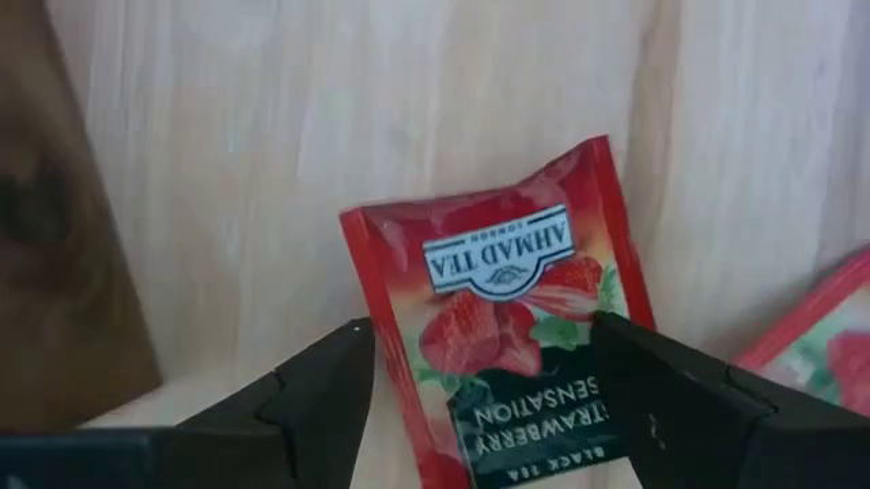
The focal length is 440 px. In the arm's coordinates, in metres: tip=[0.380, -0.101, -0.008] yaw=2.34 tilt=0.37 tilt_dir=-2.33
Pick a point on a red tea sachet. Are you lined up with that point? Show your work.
Red tea sachet: pixel (496, 306)
Going straight down, the gripper lands at: (479, 325)
Error right in the image ≈ 0.003 m
Error up in the image ≈ 0.007 m
Image right, in the arm's axes = (cos(yaw), sin(yaw)) = (cos(2.34), sin(2.34)) = (-0.696, 0.718)
Image up, in the arm's axes = (-sin(yaw), cos(yaw)) = (-0.718, -0.696)
Move = error right × image right + error up × image up = 0.003 × (-0.696, 0.718) + 0.007 × (-0.718, -0.696) = (-0.007, -0.003) m
Target = tip + move = (0.380, -0.101) + (-0.007, -0.003) = (0.373, -0.104) m
Distance to move = √((-0.007)² + (-0.003)²) = 0.008 m
Lined up (within 0.02 m)? 0.008 < 0.02, so yes
